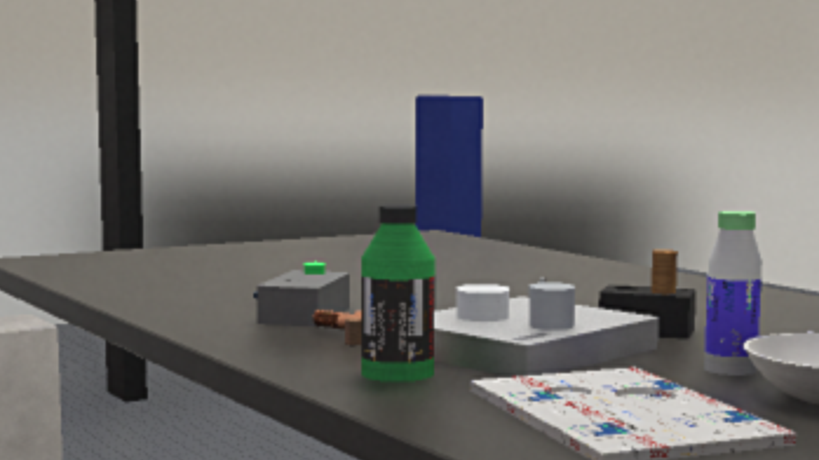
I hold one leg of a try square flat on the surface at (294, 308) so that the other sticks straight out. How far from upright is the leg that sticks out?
about 90°
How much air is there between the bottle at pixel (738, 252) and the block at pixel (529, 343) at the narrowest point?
about 7.1 centimeters
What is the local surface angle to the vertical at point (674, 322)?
about 0°
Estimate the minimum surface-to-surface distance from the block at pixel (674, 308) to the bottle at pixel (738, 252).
about 11.0 centimeters
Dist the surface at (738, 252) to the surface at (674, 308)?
about 17.2 centimeters
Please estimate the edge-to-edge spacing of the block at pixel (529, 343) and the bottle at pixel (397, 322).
about 2.6 centimeters
